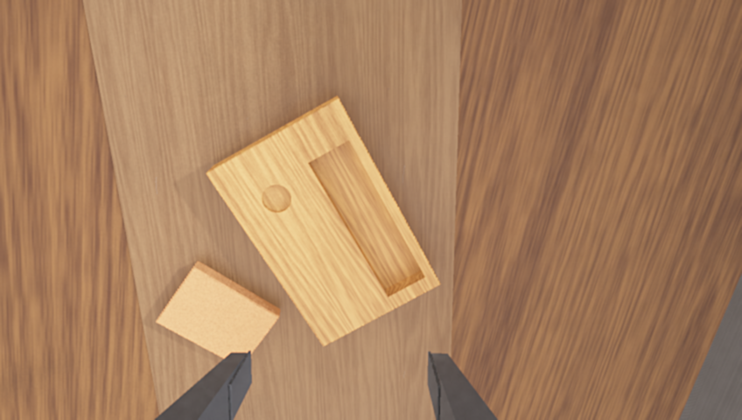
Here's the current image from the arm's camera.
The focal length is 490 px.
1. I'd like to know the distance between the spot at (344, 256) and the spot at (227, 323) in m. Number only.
0.09
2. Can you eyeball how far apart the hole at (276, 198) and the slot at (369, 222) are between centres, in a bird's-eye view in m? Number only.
0.06
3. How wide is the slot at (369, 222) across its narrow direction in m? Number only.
0.03
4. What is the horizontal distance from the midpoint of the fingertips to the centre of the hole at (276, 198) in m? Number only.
0.04
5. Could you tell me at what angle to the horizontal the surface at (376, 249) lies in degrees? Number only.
0
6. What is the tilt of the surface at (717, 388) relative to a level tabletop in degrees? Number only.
90
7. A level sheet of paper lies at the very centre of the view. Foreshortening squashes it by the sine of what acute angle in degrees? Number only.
72
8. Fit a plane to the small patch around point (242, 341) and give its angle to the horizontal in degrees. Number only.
0
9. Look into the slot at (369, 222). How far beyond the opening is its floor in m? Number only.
0.01
